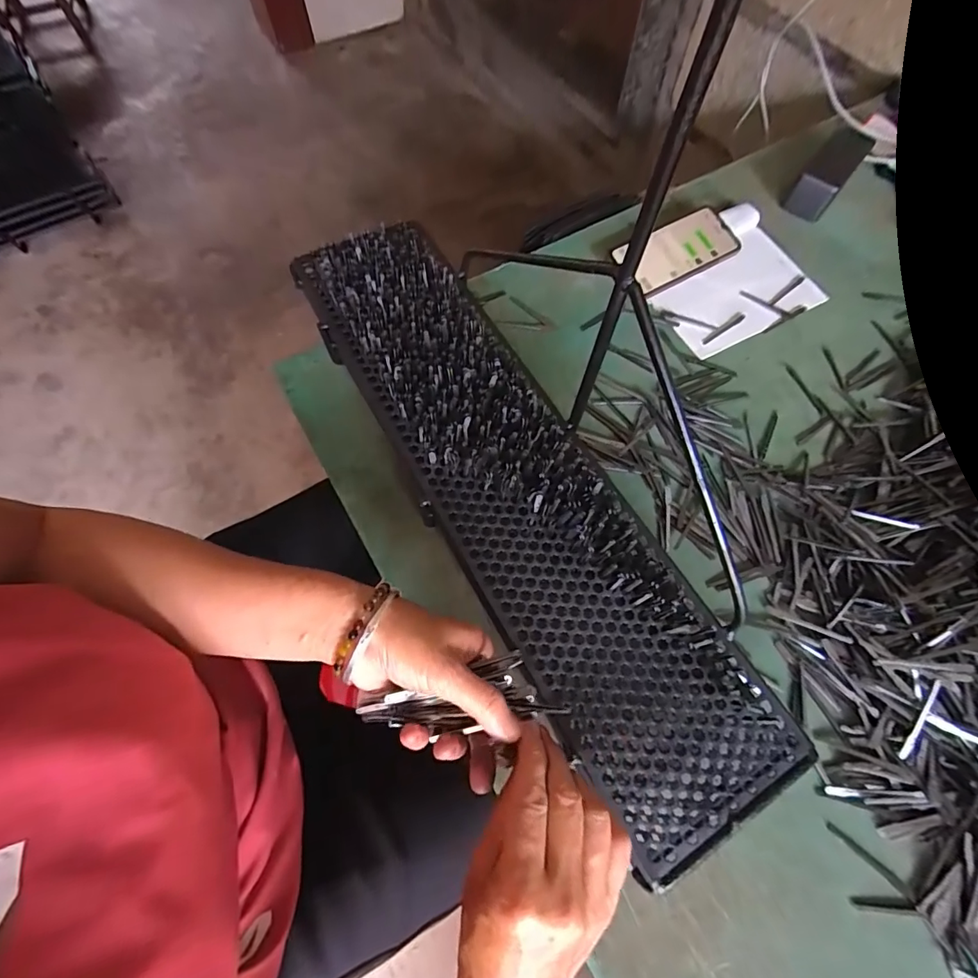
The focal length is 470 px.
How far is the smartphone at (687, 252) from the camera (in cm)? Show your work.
Opposite edges: (635, 274), (728, 228)
Physical size parallel to the image plane ≈ 12.6 cm
Apparent size = sqrt((728 - 635)^2 + (274 - 228)^2) = 104 px
Distance = focal length * physical size / apparent size = 470 * 12.6 / 104 = 56.9 cm
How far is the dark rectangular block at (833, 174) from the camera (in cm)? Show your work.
Opposite edges: (858, 132), (794, 215)
Physical size parallel to the image plane ≈ 13.9 cm
Apparent size = sqrt((858 - 794)^2 + (215 - 132)^2) = 105 px
Distance = focal length * physical size / apparent size = 470 * 13.9 / 105 = 62.2 cm
